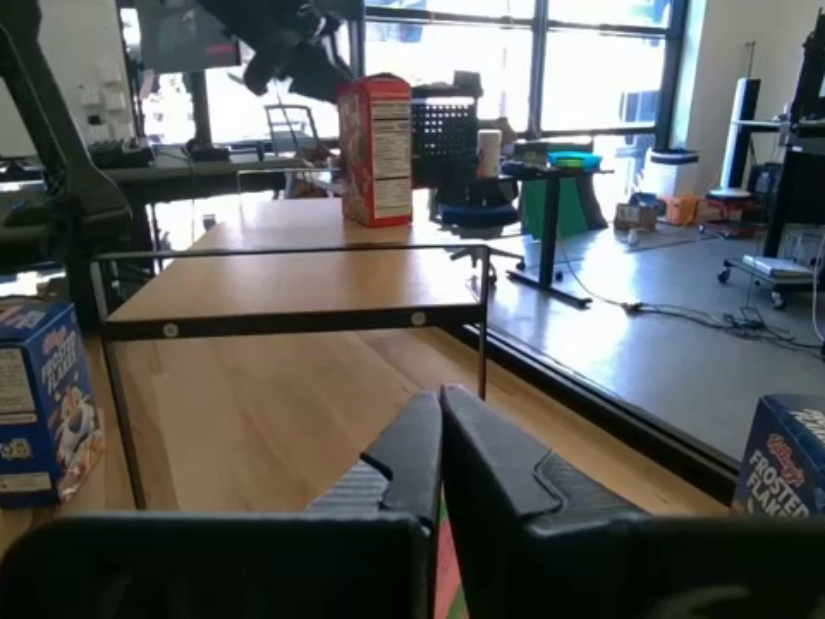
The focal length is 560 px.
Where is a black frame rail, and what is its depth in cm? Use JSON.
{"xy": [446, 317], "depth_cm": 29.4}
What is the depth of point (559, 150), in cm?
293.4
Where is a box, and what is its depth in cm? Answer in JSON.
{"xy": [23, 363], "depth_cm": 33.3}
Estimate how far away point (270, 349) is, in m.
0.610
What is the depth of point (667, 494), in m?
0.371
